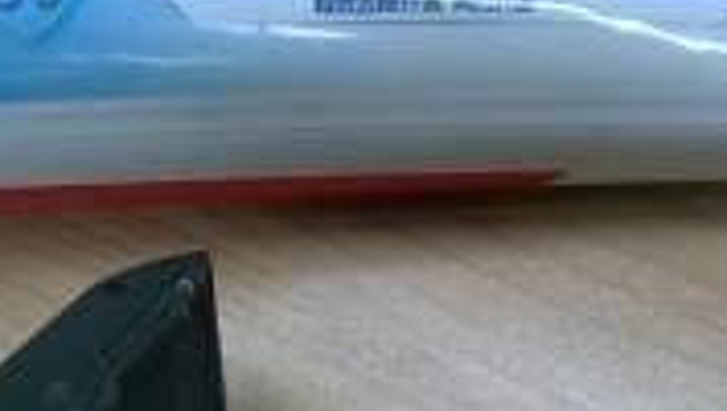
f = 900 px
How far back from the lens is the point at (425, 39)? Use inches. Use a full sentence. The point at (425, 39) has a depth from the camera of 3.9 inches.
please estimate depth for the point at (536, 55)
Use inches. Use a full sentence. From the lens, the point at (536, 55) is about 3.9 inches away.
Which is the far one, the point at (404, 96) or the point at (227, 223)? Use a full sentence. Comparing the point at (227, 223) and the point at (404, 96), the more distant object is the point at (227, 223).
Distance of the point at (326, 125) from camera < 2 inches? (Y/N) N
